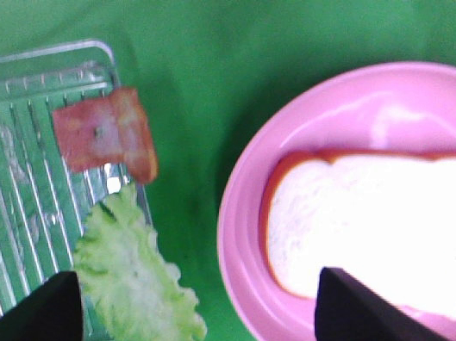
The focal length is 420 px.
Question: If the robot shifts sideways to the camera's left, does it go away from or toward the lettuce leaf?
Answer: toward

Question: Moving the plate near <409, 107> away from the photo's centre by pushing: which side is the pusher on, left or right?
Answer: left

